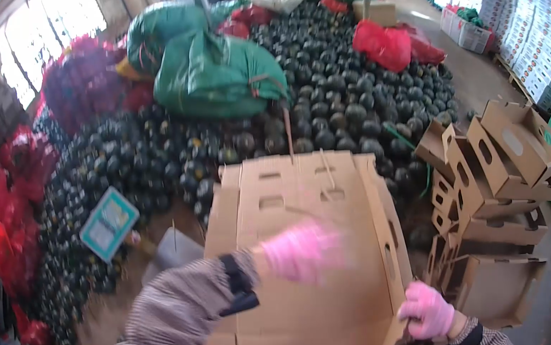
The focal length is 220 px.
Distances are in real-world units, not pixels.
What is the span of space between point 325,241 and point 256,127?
80.2cm

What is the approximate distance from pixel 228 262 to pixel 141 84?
6.240 feet

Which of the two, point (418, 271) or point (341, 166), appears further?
point (418, 271)

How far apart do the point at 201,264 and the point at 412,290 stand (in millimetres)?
331

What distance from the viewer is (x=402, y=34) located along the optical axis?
3.760 ft

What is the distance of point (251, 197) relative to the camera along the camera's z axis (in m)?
0.51

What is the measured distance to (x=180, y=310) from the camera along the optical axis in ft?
0.66

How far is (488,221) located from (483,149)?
0.17m

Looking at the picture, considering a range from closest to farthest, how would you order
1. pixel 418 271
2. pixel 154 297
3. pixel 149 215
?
pixel 154 297 → pixel 418 271 → pixel 149 215

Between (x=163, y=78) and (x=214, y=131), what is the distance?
43.9 cm

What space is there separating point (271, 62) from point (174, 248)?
3.450 feet

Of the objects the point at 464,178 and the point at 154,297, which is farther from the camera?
the point at 464,178

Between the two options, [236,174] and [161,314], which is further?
[236,174]

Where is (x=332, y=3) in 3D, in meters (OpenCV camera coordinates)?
(0.572, -1.786, 1.739)

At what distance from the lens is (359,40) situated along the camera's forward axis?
1.25 meters

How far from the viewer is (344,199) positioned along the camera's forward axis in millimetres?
474

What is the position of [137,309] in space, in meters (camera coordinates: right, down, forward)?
(-0.164, 0.158, 0.180)

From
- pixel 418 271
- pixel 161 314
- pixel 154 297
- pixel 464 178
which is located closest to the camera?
pixel 161 314

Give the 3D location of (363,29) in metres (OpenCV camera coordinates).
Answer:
(0.619, -1.037, 1.238)

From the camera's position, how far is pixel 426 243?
2.174 feet

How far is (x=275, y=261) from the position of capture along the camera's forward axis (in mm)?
321

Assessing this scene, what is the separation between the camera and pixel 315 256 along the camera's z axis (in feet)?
1.10

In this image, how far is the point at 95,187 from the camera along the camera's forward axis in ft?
2.85
